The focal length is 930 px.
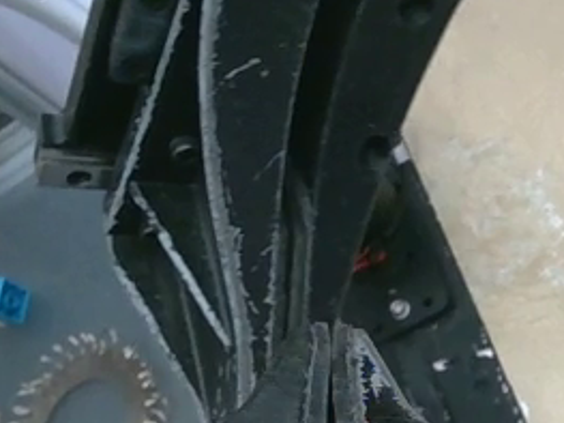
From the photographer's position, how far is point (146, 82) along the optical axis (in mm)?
201

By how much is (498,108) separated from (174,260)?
0.51 meters

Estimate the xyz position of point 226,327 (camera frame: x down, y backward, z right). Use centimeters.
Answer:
(2.5, -20.1, -1.2)

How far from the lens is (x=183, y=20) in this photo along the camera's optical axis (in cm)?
18.4

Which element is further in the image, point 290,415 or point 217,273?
point 217,273

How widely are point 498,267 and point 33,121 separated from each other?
0.48 meters

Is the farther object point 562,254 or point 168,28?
point 562,254

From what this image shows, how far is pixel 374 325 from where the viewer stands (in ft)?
2.11

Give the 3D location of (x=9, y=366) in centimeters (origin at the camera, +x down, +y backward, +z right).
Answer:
(13.5, -82.7, -23.7)

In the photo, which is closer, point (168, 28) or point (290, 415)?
point (290, 415)

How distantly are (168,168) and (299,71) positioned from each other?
0.140 feet

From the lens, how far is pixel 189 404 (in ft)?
2.29

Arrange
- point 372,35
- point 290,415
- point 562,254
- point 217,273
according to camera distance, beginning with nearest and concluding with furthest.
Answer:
point 290,415 → point 372,35 → point 217,273 → point 562,254

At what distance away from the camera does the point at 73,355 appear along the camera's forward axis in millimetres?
785

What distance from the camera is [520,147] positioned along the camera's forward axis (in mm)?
651

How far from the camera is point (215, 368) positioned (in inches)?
8.20

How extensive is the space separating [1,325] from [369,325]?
0.37 metres

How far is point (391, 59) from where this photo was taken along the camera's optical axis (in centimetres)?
18.7

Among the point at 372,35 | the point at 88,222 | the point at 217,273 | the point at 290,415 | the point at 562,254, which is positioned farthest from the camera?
the point at 88,222

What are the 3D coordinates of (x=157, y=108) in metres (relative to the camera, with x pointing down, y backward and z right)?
(-0.022, -0.201, -0.026)

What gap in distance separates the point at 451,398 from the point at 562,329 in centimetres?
8.3

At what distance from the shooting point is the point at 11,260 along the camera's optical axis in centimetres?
88.8

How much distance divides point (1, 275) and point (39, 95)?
0.17 metres
